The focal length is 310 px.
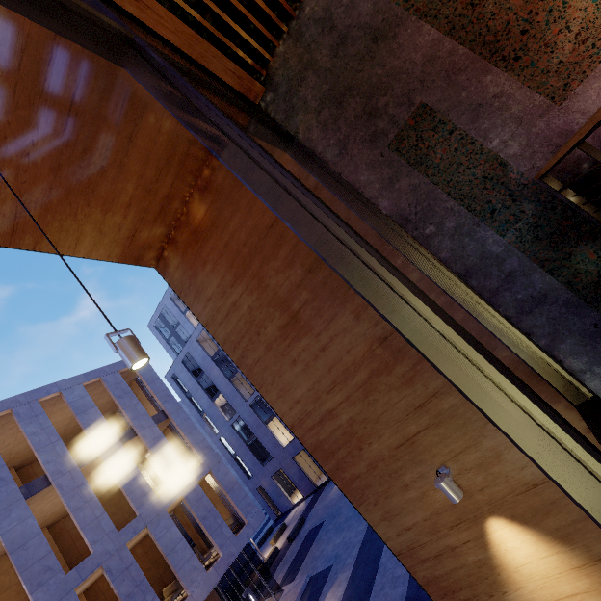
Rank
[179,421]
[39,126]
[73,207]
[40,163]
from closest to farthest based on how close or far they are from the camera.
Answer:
[39,126], [40,163], [73,207], [179,421]

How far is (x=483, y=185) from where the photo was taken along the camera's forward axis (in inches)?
112

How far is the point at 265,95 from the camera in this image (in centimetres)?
376

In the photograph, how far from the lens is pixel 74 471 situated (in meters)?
14.1

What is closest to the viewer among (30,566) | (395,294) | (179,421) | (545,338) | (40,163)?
(395,294)

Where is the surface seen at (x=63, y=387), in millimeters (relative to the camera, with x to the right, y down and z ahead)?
(-12407, 4557, 16254)

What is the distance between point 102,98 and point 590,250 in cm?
489

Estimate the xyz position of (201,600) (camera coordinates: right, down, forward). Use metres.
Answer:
(-4.26, 12.97, 13.38)

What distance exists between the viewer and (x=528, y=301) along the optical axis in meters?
2.83

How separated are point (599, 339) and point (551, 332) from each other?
1.09 ft

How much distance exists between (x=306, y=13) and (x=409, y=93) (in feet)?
5.07

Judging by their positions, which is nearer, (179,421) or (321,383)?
(321,383)

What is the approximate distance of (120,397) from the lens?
17685 millimetres

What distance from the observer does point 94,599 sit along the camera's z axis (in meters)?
17.1

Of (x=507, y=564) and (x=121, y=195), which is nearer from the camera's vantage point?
(x=507, y=564)

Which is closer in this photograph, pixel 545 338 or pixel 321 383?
pixel 545 338

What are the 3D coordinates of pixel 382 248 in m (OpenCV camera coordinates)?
(0.91, -0.57, 3.38)

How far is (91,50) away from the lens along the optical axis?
70.4 inches

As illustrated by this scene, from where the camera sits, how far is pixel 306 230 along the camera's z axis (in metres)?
1.52

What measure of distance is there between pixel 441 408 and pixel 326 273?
198 centimetres

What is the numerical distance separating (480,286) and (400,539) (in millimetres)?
3256

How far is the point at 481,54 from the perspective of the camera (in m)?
2.72

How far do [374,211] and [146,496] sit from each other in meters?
17.7
